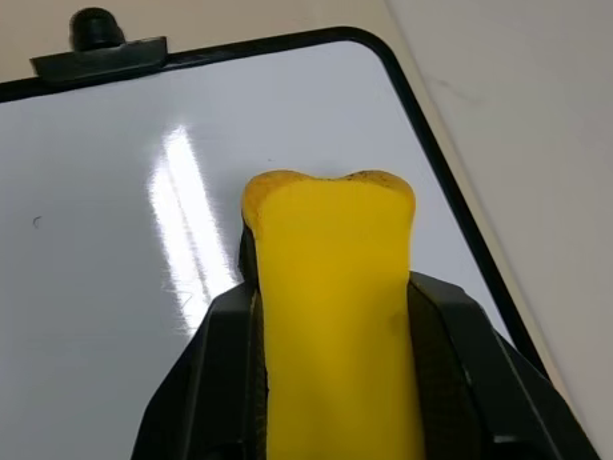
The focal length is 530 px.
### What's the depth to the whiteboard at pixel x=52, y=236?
It's roughly 11 cm from the lens.

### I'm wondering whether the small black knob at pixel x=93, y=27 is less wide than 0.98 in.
yes

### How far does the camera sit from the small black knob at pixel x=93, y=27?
About 12 cm.

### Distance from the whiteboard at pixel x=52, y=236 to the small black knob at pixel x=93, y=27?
I'd say 5 cm.

